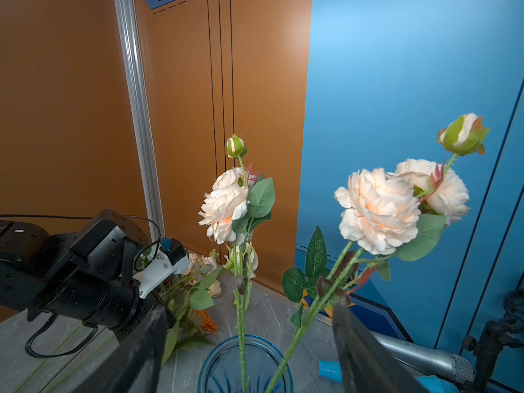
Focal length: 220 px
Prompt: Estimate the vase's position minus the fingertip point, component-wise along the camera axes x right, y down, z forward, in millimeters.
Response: (-35, 148, 166)

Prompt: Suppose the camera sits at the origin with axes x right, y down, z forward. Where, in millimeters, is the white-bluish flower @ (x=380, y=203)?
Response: (107, 9, 181)

